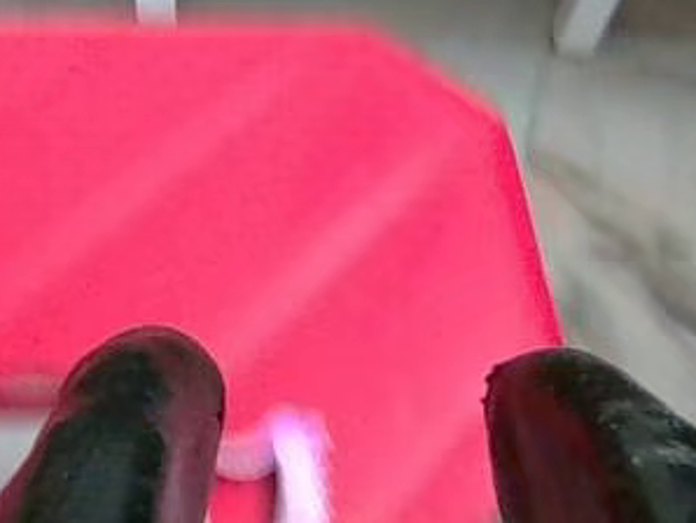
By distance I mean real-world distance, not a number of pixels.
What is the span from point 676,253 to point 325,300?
0.67 meters

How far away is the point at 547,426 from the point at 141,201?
166mm

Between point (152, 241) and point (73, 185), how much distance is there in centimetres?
2.6

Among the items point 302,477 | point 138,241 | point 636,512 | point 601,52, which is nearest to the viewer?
point 636,512

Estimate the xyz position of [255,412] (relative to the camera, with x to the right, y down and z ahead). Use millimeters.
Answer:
(-20, 33, 202)

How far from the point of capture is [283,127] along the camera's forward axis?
253mm

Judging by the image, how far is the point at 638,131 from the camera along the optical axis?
2.927 feet

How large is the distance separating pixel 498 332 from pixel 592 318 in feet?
1.90

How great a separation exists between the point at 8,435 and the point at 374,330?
85 millimetres

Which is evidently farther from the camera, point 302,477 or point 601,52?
point 601,52

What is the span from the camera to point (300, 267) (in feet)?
0.74

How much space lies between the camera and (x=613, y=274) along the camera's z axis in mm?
806

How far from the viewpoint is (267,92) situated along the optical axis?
0.851ft

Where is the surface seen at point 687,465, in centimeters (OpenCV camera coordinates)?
(2.4, 1.5, 6.8)

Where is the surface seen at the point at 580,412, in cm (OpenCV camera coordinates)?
(1.9, 1.3, 7.8)

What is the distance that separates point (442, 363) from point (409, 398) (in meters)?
0.01

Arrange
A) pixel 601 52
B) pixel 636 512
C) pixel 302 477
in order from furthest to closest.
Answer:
pixel 601 52 → pixel 302 477 → pixel 636 512

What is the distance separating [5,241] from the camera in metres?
0.22

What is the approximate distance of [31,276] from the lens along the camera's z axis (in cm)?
21.5

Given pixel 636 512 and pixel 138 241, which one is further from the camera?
pixel 138 241

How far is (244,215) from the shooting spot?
0.23 m

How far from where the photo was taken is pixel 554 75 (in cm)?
91.4

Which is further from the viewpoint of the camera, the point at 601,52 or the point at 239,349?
the point at 601,52
